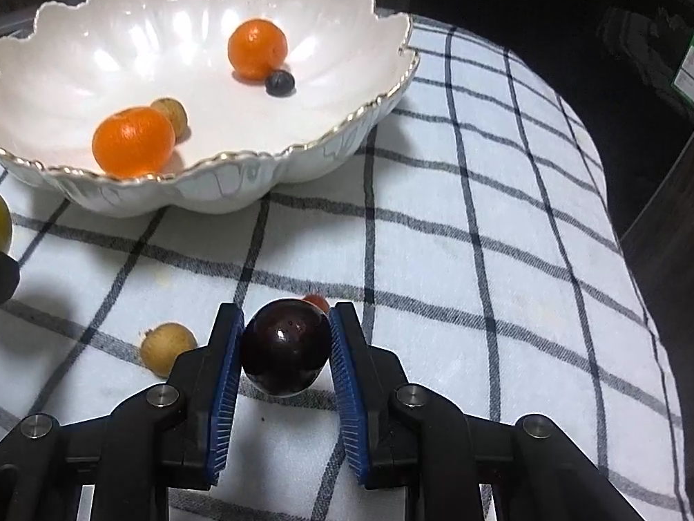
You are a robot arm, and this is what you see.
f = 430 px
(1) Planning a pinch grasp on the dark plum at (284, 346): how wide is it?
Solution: approx. 24 mm
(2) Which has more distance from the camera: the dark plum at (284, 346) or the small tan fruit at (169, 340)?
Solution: the small tan fruit
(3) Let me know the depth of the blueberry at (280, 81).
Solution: approx. 291 mm
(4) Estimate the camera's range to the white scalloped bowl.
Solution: approx. 332 mm
